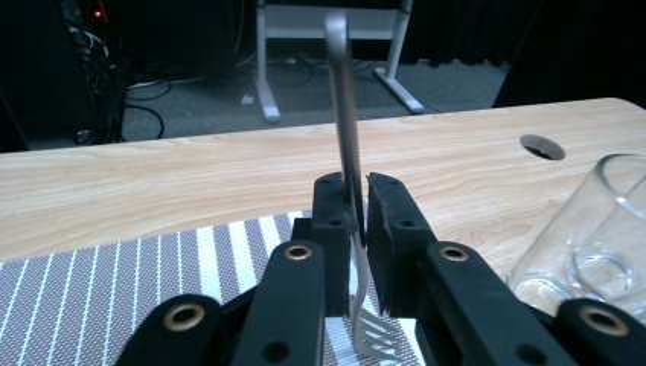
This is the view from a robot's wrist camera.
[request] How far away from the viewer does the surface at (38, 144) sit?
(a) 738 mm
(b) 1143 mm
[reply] (b)
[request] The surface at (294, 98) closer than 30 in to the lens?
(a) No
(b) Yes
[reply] (a)
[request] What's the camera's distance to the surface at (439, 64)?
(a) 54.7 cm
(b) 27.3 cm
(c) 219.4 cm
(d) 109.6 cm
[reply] (c)
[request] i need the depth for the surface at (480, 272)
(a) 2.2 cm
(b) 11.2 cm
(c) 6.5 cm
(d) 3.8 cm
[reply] (c)
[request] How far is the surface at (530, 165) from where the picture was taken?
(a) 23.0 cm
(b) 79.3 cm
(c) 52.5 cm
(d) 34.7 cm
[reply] (d)
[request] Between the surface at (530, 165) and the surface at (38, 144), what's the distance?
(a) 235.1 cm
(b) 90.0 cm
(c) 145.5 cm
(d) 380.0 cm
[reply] (c)
